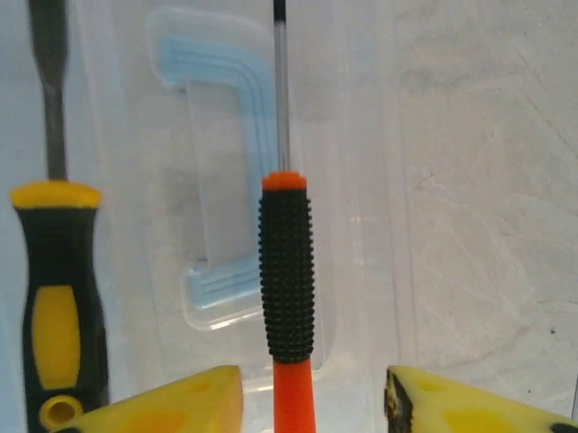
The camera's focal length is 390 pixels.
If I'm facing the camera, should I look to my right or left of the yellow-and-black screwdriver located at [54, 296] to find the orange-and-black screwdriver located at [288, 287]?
Left.
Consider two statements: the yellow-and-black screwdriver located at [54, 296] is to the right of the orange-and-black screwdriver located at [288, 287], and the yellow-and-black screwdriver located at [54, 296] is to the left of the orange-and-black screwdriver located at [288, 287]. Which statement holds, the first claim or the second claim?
The second claim.
